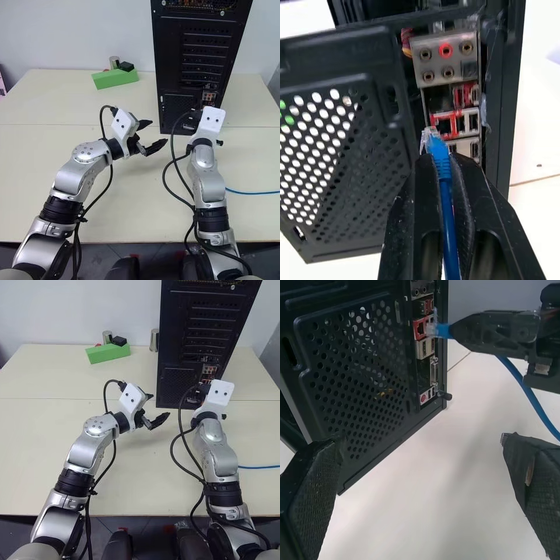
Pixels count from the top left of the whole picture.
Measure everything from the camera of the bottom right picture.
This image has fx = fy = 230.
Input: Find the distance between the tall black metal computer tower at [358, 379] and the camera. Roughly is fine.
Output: 8 inches.
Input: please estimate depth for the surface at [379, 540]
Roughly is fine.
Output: 8 inches.
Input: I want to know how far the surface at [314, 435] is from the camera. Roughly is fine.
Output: 7 inches.
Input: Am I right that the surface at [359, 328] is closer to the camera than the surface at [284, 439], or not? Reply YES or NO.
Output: YES.
